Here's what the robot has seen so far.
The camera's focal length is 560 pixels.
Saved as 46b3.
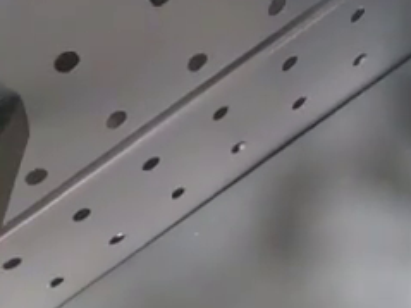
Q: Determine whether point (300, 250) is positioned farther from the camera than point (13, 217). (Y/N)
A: Y
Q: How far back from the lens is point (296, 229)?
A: ~18.1 centimeters
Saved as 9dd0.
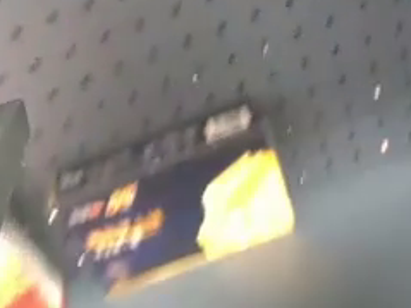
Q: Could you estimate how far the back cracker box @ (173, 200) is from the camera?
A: ~40.1 centimeters
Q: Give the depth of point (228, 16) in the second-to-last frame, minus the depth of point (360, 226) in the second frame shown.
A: -29.7 centimeters
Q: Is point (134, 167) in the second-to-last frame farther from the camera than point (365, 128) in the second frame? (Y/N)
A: N
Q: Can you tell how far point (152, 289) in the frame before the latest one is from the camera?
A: ~18.3 centimeters
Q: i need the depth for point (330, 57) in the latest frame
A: ~40.6 centimeters
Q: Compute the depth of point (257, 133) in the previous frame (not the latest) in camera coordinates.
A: ~17.6 centimeters
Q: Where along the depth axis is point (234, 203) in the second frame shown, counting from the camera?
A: ~41.5 centimeters
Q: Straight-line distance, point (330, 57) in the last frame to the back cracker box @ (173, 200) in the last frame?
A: ~15.2 centimeters
